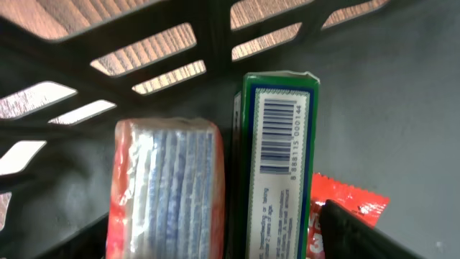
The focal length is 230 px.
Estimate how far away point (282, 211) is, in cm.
7.4
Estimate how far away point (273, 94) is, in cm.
7.3
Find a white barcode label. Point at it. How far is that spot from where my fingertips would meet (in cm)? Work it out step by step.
Where the fingertips would meet: pixel (228, 212), depth ≈ 9.5 cm
White barcode label: pixel (282, 104), depth ≈ 7.3 cm
Forward = object depth − fingertip depth = 7.3 − 9.5 = -2.2 cm
Right of the fingertips ≈ 1.7 cm
Down from the fingertips ≈ -4.2 cm
Distance = √(forward² + right² + down²) = √((-2.2)² + 1.7² + (-4.2)²) = 5.0 cm
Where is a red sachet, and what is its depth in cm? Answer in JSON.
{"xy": [360, 201], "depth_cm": 10.9}
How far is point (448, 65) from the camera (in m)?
0.110
